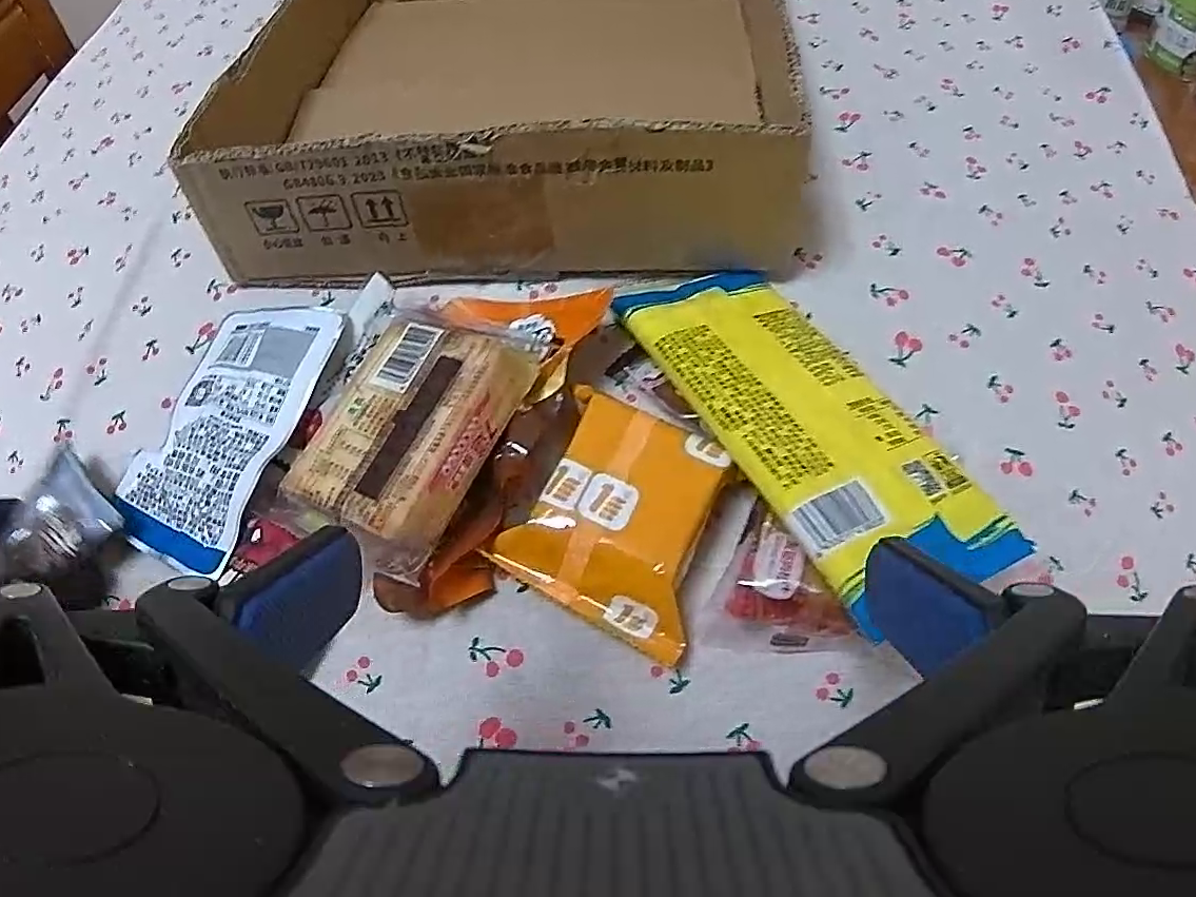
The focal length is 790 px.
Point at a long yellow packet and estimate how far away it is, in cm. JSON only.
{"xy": [827, 450], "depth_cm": 23.2}
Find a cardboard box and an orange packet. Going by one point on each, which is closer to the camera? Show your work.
Cardboard box: pixel (534, 89), depth: about 39.2 cm
Orange packet: pixel (616, 521), depth: about 23.4 cm
Comparison: 23.4 < 39.2
Closer to the camera: orange packet
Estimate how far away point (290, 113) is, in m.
0.370
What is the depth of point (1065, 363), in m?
0.298
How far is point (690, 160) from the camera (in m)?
0.273
